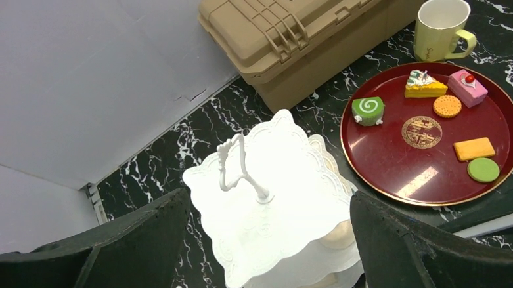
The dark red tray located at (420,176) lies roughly 44.6 cm from the fingertips.
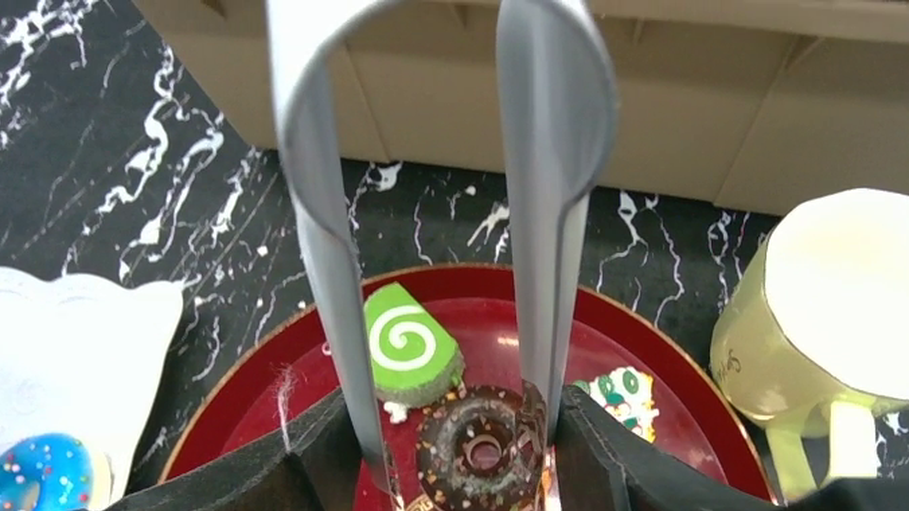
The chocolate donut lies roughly 13.6 cm from the fingertips.
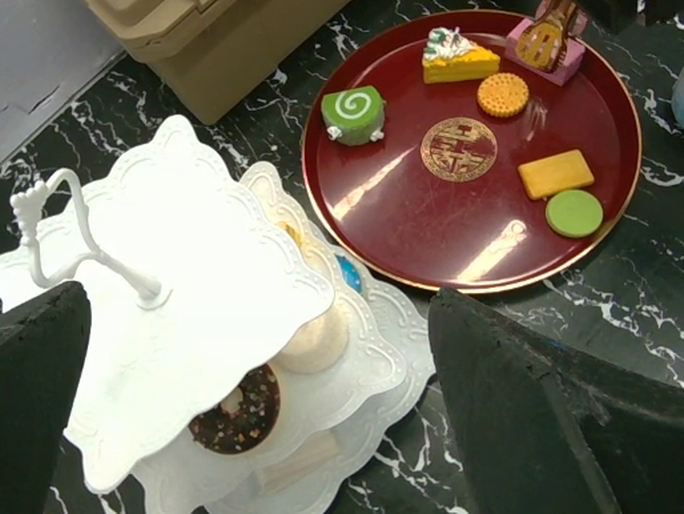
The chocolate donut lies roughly 23.8 cm from the fingertips.
